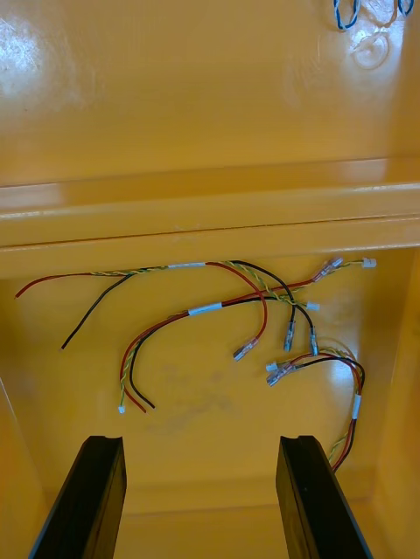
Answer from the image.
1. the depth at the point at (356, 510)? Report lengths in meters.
The point at (356, 510) sits about 0.320 meters away.
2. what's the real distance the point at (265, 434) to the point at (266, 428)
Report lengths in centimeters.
0.7 centimeters or so.
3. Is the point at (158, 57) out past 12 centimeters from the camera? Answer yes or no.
Yes
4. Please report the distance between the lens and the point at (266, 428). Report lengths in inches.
It's about 11.2 inches away.
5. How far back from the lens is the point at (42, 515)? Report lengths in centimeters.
I'd say 30.6 centimeters.
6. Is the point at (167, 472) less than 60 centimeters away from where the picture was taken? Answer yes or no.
Yes
